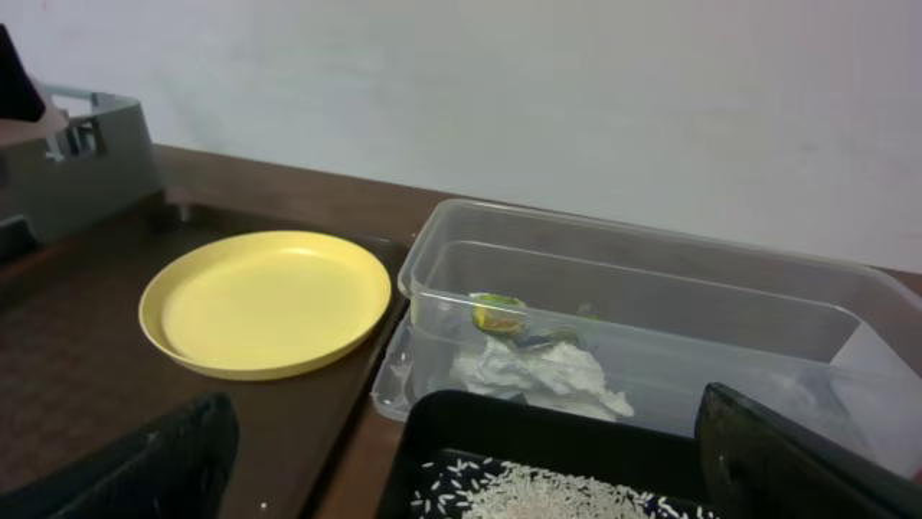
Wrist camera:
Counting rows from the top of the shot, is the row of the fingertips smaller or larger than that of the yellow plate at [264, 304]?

larger

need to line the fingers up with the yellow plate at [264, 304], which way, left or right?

left

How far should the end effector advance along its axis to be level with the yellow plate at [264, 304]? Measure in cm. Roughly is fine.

26 centimetres

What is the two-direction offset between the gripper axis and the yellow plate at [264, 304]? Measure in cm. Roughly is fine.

left: 16 centimetres / down: 12 centimetres

